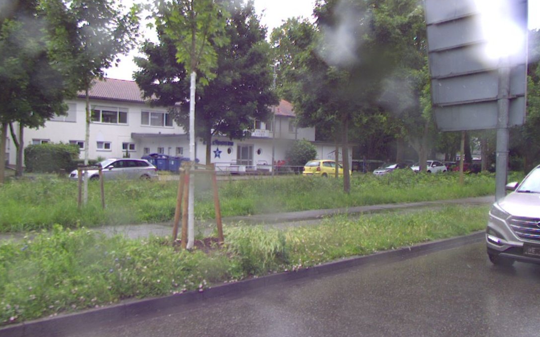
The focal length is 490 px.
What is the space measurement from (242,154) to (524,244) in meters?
34.8

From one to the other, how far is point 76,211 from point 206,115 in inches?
519

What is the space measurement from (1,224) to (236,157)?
31.9 metres

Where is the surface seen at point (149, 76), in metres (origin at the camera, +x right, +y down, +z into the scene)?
(-5.46, -3.98, 21.70)

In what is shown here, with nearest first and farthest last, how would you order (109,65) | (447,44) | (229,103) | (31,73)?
(109,65)
(447,44)
(31,73)
(229,103)

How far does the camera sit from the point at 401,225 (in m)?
10.1

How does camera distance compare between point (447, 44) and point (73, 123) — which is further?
point (73, 123)

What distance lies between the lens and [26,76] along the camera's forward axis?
15.4 metres

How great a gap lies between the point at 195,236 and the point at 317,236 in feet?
6.30

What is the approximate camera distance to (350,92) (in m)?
16.9

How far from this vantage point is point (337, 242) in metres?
8.06

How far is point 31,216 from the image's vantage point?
9.70 metres

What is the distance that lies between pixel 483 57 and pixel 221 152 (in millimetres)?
26414

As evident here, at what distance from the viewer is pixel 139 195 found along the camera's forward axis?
1302cm

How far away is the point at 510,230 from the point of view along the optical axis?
24.5 ft

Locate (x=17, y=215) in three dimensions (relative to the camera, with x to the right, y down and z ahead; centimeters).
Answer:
(-513, 93, 956)

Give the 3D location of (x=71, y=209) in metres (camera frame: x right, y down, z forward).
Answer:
(-4.28, 0.85, 10.27)

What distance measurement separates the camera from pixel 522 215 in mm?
7315

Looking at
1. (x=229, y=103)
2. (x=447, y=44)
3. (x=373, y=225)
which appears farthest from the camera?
(x=229, y=103)

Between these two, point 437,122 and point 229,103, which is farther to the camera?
point 229,103

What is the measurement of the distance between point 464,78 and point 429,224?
755 cm

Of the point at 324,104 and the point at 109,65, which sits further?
the point at 324,104

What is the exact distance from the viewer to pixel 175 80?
22000 mm
